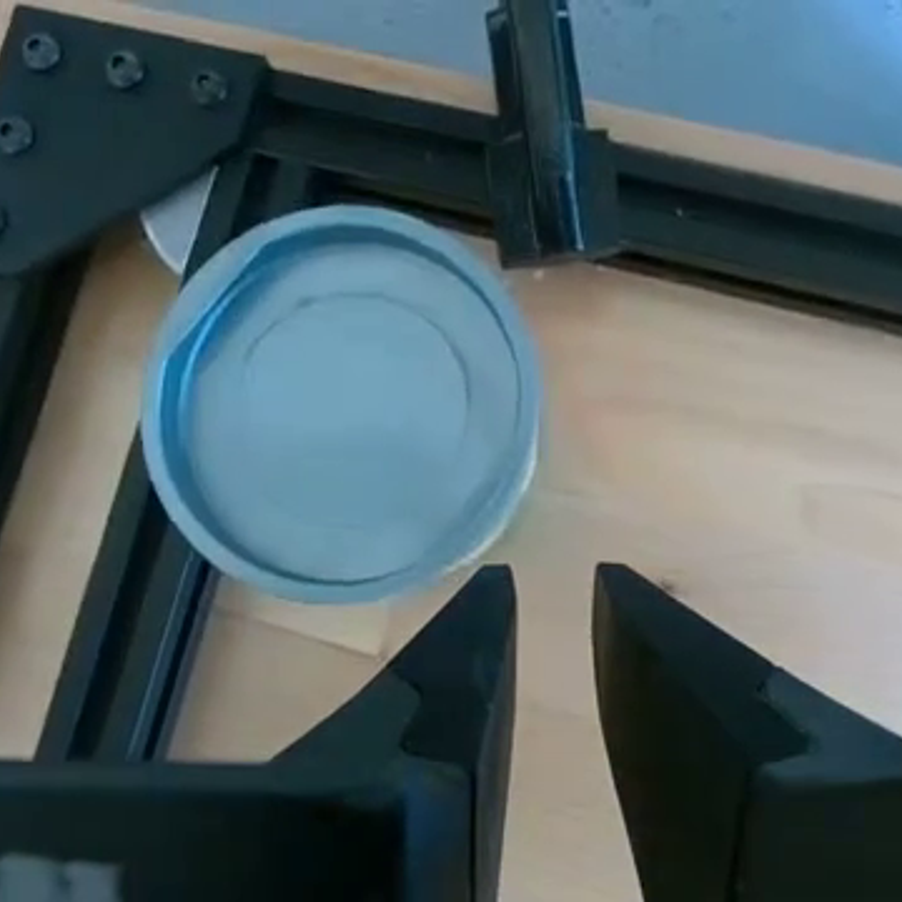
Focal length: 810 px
Does the grey-topped can surpass 4.7cm in width? (Y/N) Y
So how far away from us is the grey-topped can in this picture (centimetres)? Number only. 13.2
